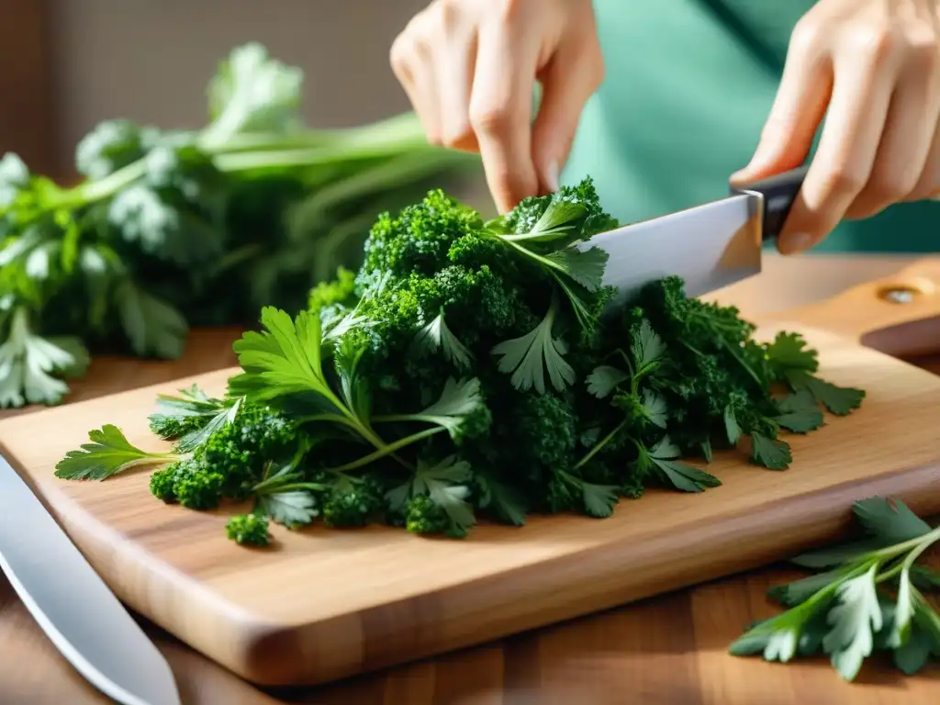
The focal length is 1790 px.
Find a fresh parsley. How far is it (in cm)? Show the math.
Pixel: (106, 456)
Edge pixels: (56, 464), (179, 455)
Span in the image = √((179 - 56)² + (464 - 455)²) = 123 px
Physical span ≈ 4.5 cm
Depth = focal length × physical span / span in the image = 1790 × 4.5 / 123 = 65.5 cm
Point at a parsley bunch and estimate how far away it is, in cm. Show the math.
Pixel: (479, 387)
Edge pixels: (56, 472), (863, 393)
Span in the image = √((863 - 56)² + (472 - 393)²) = 811 px
Physical span ≈ 29.5 cm
Depth = focal length × physical span / span in the image = 1790 × 29.5 / 811 = 65.1 cm
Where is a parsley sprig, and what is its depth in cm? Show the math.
Pixel: (336, 393)
Edge pixels: (234, 346), (458, 432)
Span in the image = √((458 - 234)² + (432 - 346)²) = 240 px
Physical span ≈ 8.6 cm
Depth = focal length × physical span / span in the image = 1790 × 8.6 / 240 = 64.1 cm
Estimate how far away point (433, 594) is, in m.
0.59
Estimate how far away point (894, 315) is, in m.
0.83
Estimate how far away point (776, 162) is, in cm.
77.1
